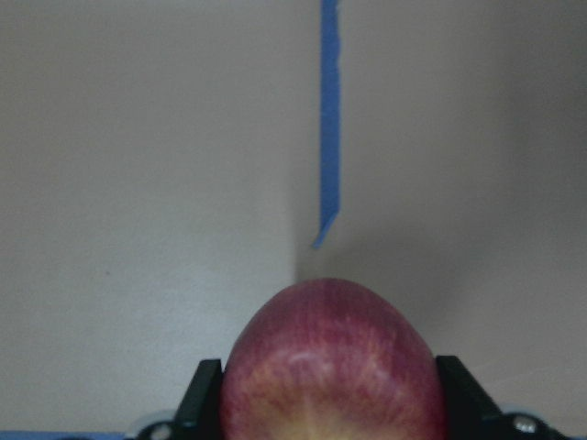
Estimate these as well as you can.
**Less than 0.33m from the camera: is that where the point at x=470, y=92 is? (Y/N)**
Y

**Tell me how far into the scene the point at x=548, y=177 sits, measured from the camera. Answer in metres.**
0.219m, roughly.

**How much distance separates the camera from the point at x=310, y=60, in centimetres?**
Maybe 22.5cm.

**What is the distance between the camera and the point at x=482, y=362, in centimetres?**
The point at x=482, y=362 sits about 22.4cm away.

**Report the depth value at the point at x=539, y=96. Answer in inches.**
Its depth is about 8.6in.

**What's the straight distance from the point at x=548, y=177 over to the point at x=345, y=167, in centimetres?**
Close to 10.4cm.

